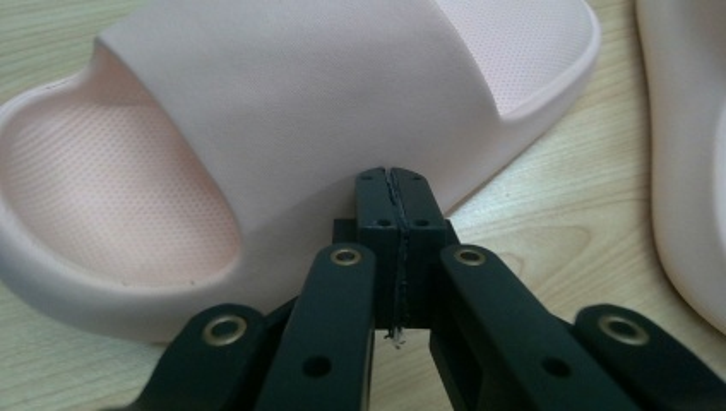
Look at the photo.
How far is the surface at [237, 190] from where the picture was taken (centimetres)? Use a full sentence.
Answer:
The surface at [237, 190] sits 9.0 cm from the camera.
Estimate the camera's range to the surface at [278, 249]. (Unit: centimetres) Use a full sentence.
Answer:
Relative to the camera, the surface at [278, 249] sits at a depth of 10.2 cm.
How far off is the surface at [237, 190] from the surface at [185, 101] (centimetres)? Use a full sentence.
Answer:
The Euclidean distance from the surface at [185, 101] to the surface at [237, 190] measures 2.3 cm.
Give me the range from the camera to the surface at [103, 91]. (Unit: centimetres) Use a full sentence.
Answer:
From the viewpoint of this photo, the surface at [103, 91] is 10.3 cm away.
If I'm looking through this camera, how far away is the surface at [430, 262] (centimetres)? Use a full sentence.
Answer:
Along the camera's viewing axis, the surface at [430, 262] is 7.9 cm out.
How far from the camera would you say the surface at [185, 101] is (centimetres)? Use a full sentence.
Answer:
The surface at [185, 101] sits 8.5 cm from the camera.
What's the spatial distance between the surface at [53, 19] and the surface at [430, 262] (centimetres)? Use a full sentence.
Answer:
The estimated distance from the surface at [430, 262] to the surface at [53, 19] is 21.4 cm.
